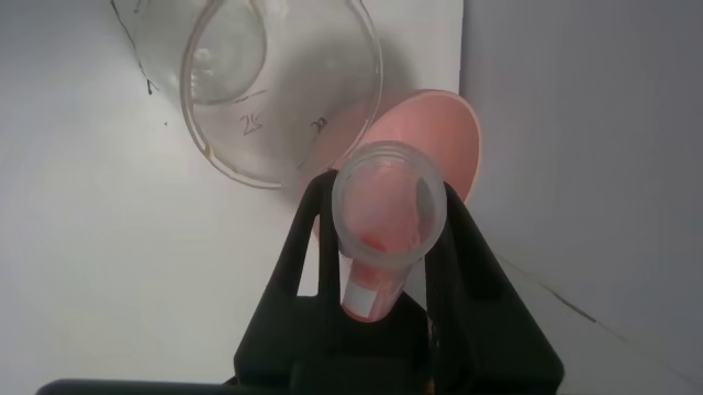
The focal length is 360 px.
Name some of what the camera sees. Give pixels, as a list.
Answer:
- red tube (388, 219)

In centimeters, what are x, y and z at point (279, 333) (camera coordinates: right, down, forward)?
(-1.4, 2.7, 7.2)

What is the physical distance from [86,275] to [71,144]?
0.282 ft

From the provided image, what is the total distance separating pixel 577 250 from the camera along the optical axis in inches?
13.07

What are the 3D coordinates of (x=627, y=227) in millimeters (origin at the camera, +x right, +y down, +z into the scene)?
(221, 21, 279)

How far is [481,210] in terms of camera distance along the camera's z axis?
16.26 inches

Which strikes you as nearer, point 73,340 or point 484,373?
point 484,373

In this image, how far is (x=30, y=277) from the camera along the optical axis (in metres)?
0.20

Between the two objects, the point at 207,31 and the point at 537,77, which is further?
the point at 537,77

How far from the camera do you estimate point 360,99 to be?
27.8 cm

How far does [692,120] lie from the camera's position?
0.21 m

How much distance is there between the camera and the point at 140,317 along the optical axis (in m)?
0.26

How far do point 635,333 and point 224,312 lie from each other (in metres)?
0.37

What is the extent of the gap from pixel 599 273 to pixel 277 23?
0.34m

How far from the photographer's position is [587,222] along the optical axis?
1.009 ft

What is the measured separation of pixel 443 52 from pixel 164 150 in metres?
0.24

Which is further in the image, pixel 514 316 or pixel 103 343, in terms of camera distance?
pixel 103 343

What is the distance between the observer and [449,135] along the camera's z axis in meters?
0.28
